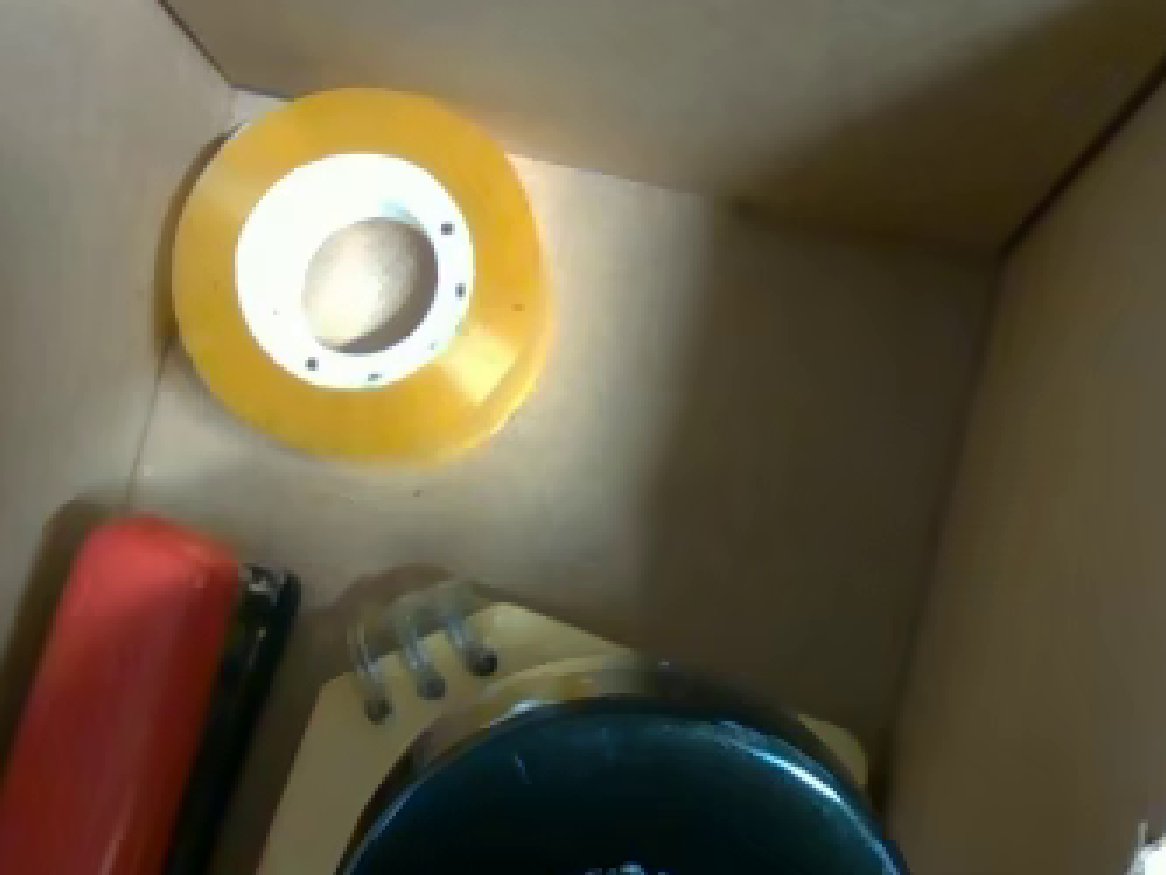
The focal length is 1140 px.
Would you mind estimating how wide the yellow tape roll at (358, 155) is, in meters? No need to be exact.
I'd say 0.05m.
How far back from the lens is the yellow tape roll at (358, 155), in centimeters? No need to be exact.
16cm.
